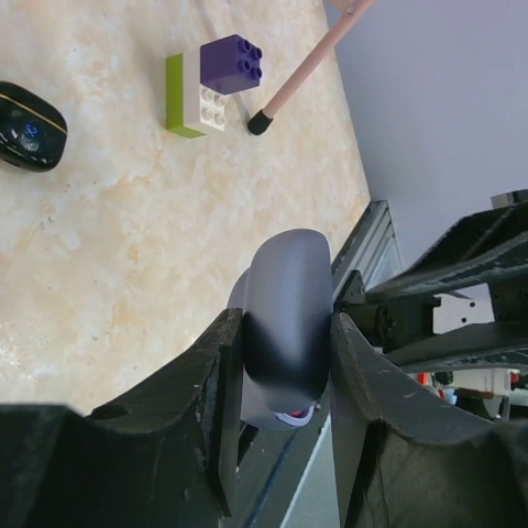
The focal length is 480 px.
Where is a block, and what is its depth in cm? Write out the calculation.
Pixel: (232, 57)
Opposite edges: (200, 64), (260, 64)
Size in pixels = 260 − 200 = 60 px
Real size ≈ 4.9 cm
Depth = focal length × real size ÷ size in pixels = 480 × 4.9 ÷ 60 = 39.2 cm
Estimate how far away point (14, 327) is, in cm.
28.9
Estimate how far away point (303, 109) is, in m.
0.63
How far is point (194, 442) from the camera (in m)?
0.06
